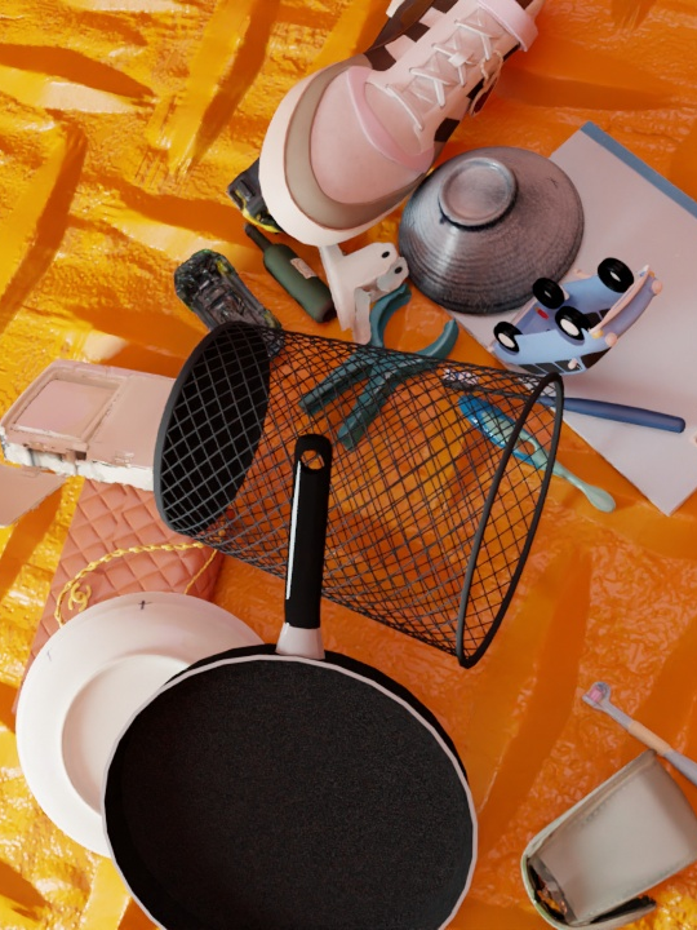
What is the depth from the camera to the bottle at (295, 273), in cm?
88.8
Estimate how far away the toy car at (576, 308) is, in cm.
76.0
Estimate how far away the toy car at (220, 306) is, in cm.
88.4
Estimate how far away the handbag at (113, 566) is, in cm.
82.0
